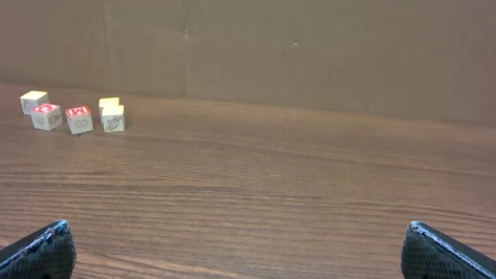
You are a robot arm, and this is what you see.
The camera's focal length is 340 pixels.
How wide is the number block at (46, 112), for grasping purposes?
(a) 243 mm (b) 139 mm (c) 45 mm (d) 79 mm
(c) 45 mm
